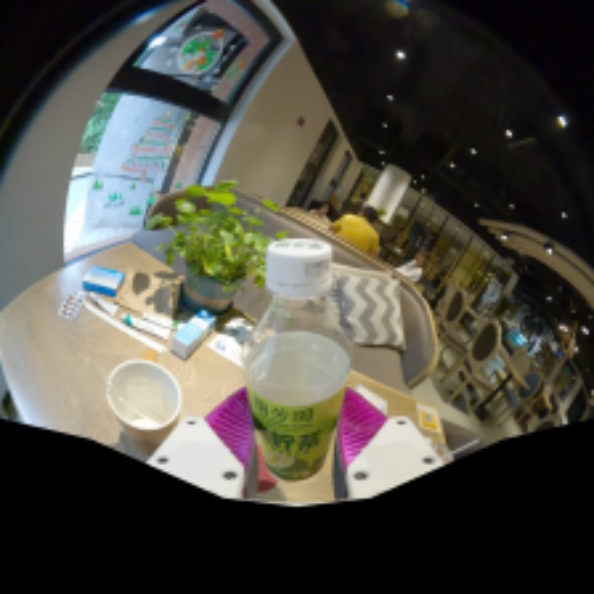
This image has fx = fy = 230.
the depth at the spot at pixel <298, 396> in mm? about 90mm
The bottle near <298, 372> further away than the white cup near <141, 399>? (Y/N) N
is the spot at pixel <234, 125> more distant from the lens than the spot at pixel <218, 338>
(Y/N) Y
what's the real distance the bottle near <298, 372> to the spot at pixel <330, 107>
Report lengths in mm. about 3696mm
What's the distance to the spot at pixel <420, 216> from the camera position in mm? about 5309mm
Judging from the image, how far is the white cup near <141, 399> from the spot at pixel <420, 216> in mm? about 6550mm
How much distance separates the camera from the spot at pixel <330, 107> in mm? about 2492mm
